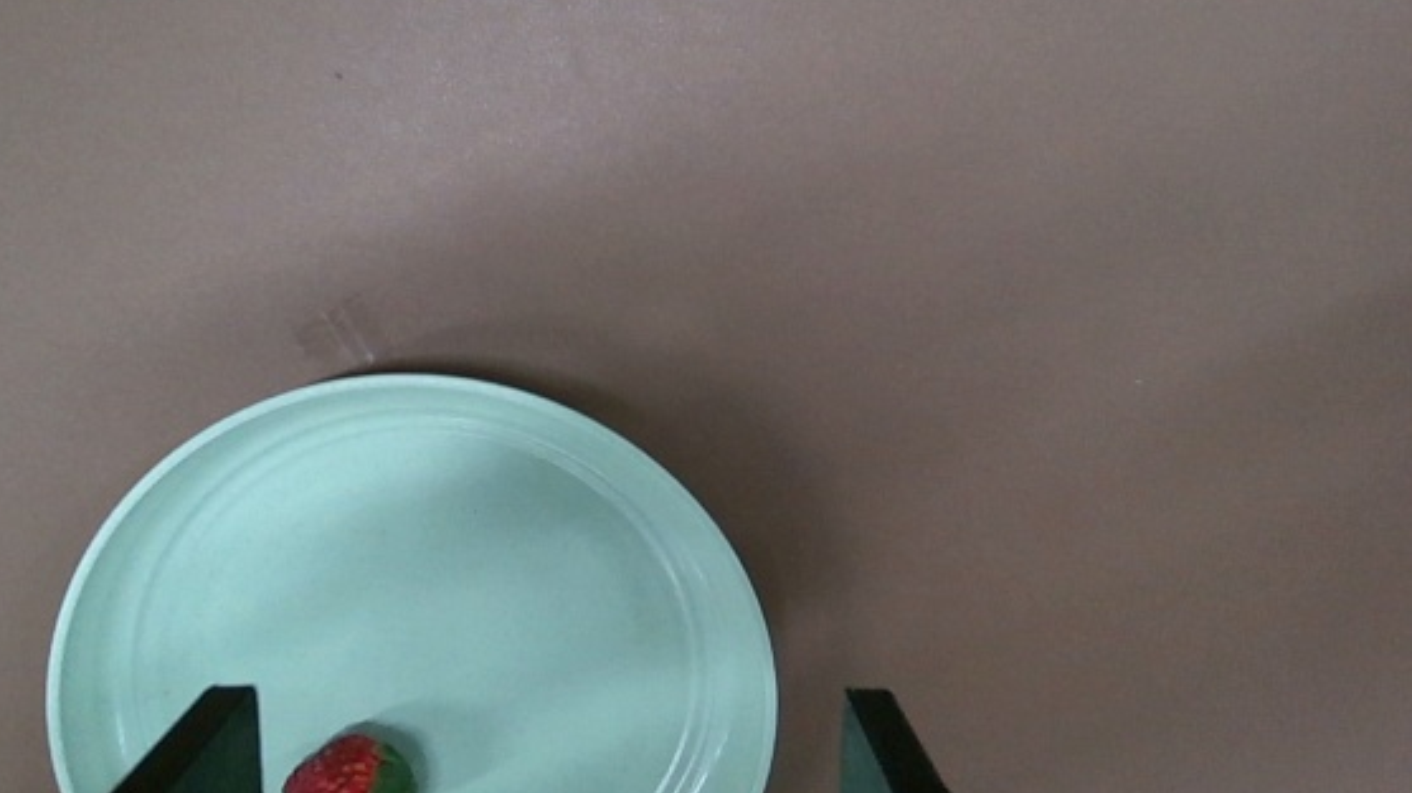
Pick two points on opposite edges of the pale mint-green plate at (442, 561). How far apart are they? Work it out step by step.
True span ≈ 19.3 cm
Edge pixels: (51, 654), (769, 654)
Span in the image = 769 - 51 = 718 px
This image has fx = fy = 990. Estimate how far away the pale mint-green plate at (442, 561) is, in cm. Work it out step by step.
Depth = focal length × true span / span in the image = 990 × 19.3 / 718 = 26.6 cm
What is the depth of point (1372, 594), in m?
0.307
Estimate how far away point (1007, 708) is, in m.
0.306
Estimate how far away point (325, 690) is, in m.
0.286
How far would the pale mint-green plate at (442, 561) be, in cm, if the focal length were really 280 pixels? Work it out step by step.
Depth = focal length × true span / span in the image = 280 × 19.3 / 718 = 7.5 cm
